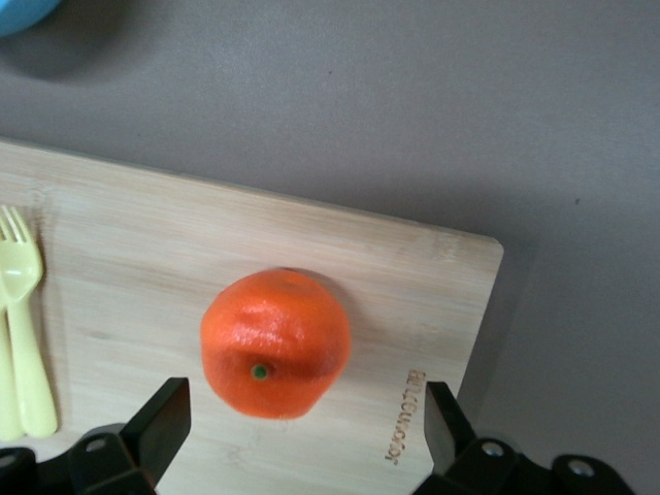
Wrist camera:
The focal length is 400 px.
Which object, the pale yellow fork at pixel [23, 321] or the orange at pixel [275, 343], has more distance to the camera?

Farther: the pale yellow fork

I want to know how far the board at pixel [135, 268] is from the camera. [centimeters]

Maybe 23.3 centimeters.

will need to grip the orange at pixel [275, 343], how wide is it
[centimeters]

About 7.0 centimeters, judging by the image.

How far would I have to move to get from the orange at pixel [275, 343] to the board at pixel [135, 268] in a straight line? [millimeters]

About 109 millimeters, straight-line.

